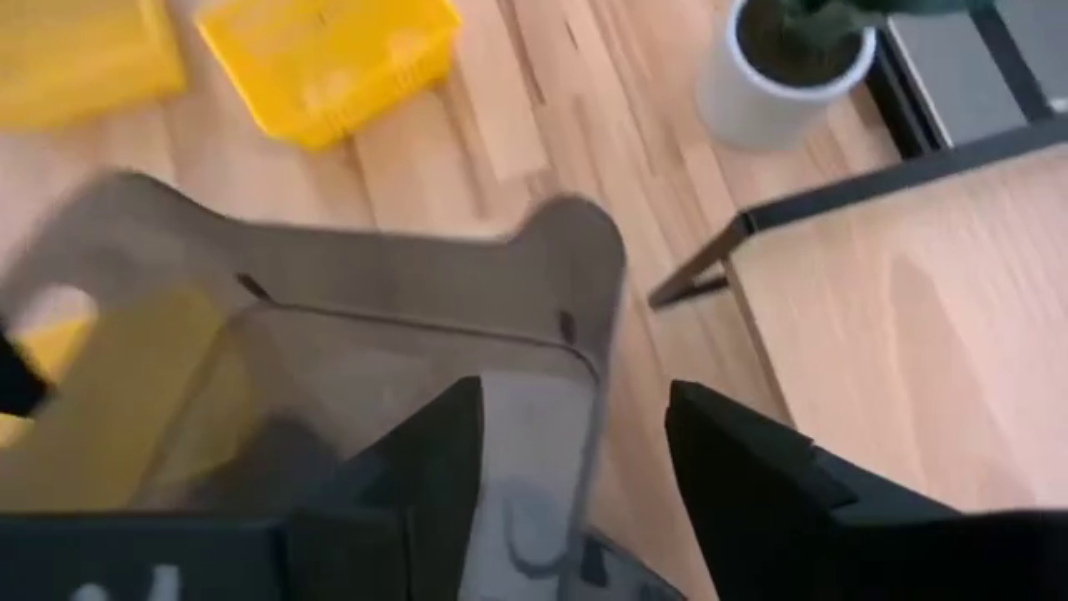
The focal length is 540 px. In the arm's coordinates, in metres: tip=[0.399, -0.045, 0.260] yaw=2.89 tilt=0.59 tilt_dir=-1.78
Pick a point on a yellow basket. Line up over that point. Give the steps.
Yellow basket: at (324, 59)
Where the gripper would land: (564, 411)
Offset right in the picture ≈ -0.177 m
Offset up in the picture ≈ 0.275 m
Picture right, in the arm's axes = (cos(yaw), sin(yaw)) = (cos(2.89), sin(2.89)) = (-0.969, 0.249)
Picture up, in the arm's axes = (-sin(yaw), cos(yaw)) = (-0.249, -0.969)
Move = offset right × picture right + offset up × picture up = -0.177 × (-0.969, 0.249) + 0.275 × (-0.249, -0.969) = (0.103, -0.311) m
Target = tip + move = (0.399, -0.045) + (0.103, -0.311) = (0.502, -0.356) m
Distance to move = √(0.103² + (-0.311)²) = 0.328 m
Lined up to begin with (within 0.02 m)? 0.328 ≥ 0.02, so no
